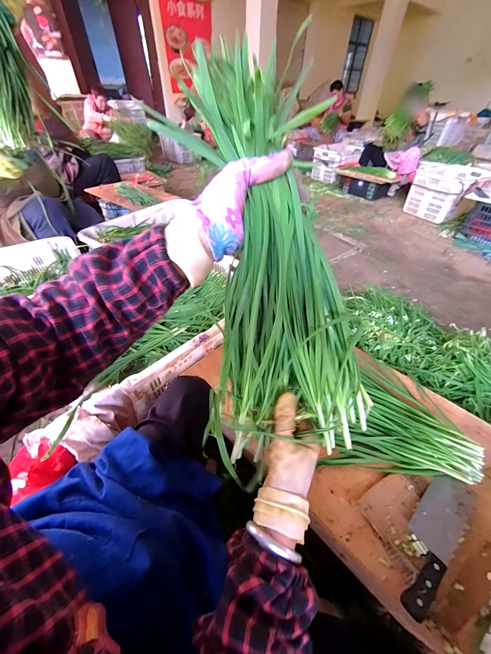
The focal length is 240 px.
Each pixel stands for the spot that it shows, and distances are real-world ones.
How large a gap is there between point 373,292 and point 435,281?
0.759 metres

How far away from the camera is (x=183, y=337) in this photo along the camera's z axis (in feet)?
2.445

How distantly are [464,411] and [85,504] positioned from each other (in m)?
0.827

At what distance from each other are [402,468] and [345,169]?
2.644 metres

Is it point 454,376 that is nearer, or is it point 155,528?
point 155,528

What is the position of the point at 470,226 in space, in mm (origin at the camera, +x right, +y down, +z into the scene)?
(1522, -681, 1653)

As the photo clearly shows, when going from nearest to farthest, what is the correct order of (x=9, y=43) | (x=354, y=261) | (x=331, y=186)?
1. (x=9, y=43)
2. (x=354, y=261)
3. (x=331, y=186)

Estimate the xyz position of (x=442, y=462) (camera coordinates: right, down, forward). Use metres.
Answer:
(0.398, 0.273, 0.493)

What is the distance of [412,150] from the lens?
209.9 cm

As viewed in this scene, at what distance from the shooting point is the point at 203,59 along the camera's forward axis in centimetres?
23.1

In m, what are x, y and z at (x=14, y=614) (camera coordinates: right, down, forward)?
(-0.137, 0.170, 0.145)

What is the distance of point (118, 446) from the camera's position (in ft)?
1.391

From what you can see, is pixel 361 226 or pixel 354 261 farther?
pixel 361 226

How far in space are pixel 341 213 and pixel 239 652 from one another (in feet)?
7.654

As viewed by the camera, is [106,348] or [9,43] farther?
[9,43]

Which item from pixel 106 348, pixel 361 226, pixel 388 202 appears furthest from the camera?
pixel 388 202

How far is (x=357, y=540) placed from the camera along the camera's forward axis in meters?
0.443

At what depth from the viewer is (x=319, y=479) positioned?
0.512 m

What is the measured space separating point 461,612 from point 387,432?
0.262 m

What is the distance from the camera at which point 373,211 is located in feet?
6.768

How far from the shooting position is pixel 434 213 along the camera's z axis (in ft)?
6.153

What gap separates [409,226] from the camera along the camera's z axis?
6.128 ft

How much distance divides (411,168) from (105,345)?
2805 mm
